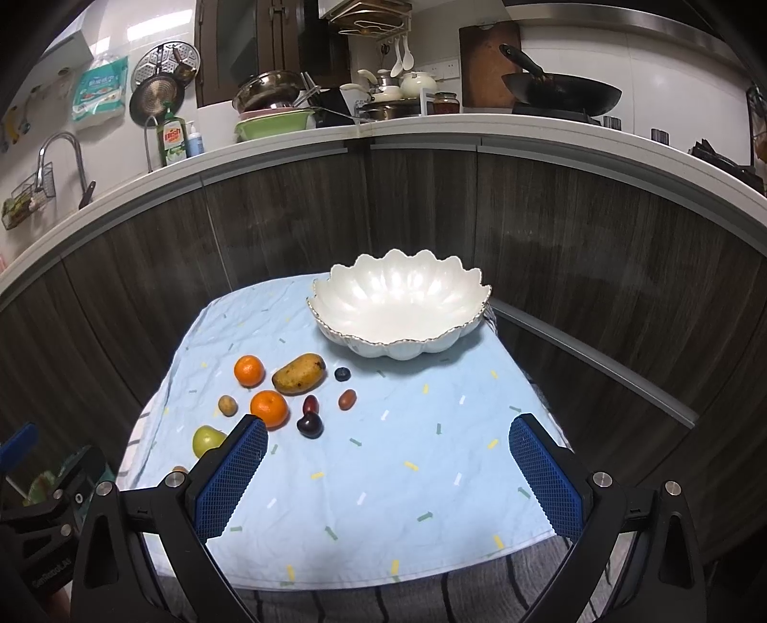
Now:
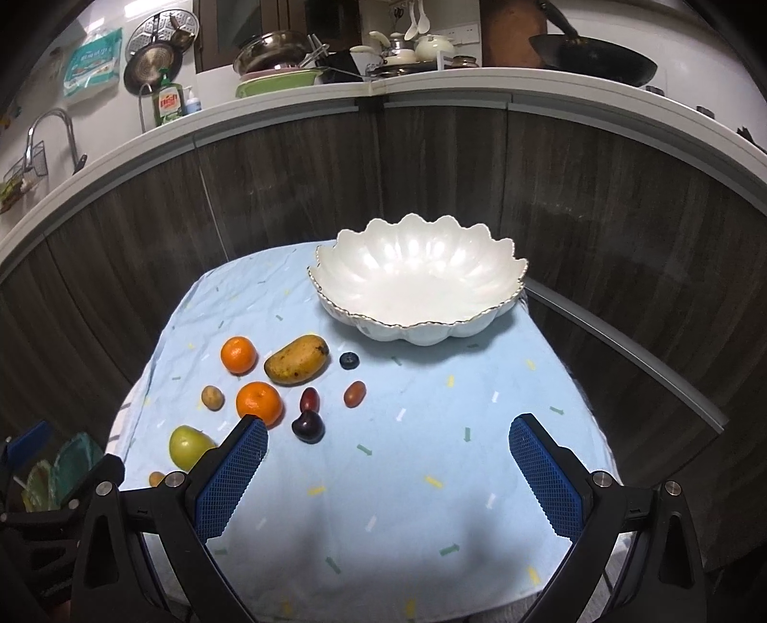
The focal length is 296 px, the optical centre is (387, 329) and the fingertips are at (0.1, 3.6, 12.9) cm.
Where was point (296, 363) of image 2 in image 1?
[299, 376]
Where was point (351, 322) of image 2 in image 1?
[343, 343]
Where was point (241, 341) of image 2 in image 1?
[251, 359]
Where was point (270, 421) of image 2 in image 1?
[277, 422]
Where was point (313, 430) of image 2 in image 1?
[314, 428]
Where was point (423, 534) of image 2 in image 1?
[403, 506]
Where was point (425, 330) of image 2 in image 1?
[402, 347]
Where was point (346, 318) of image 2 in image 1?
[340, 339]
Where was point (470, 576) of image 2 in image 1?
[444, 540]
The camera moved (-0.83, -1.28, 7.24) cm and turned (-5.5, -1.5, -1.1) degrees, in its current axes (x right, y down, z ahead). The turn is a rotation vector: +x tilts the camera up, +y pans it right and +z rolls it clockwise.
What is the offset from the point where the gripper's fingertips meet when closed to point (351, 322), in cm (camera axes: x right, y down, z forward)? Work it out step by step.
Same point in image 1: (343, 343)
Lens distortion: small
With the camera's turn undone = (343, 343) rotated by (5.5, 1.5, 1.1) degrees = (351, 314)
Shift in y = 314 - 322 = -8 px, too small to triangulate
Depth ≈ 31.8 cm
Right of the camera = (x - centre x) · depth / focal length = (351 - 387) · 31.8 / 296 = -3.9 cm
Down from the camera = (y - centre y) · depth / focal length = (322 - 329) · 31.8 / 296 = -0.8 cm
From the fingertips = (right, down, depth) - fingertips = (-3.9, -0.8, 31.8) - (0.1, 3.6, 12.9) = (-4.0, -4.4, 18.9) cm
Between the fingers? no
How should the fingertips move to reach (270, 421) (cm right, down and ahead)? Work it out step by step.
Same point in image 1: (277, 422)
Lens distortion: small
With the camera's turn undone = (277, 422) rotated by (5.5, 1.5, 1.1) degrees = (287, 389)
Shift in y = 389 - 421 = -32 px
Pixels from centre = 389 - 329 = 60 px
Depth = (focal length · move down - pixels from centre · move ahead) / shift = (296 · (-1.28) - 60 · 7.24) / (-32) = (-378.88 - 434.4) / (-32) = -813.28 / (-32) = 25.4 cm
Right of the camera ≈ -11.1 cm
Down from the camera ≈ 8.7 cm
From the fingertips = (right, down, depth) - fingertips = (-11.1, 8.7, 25.4) - (0.1, 3.6, 12.9) = (-11.2, 5.1, 12.5) cm
Between the fingers? no
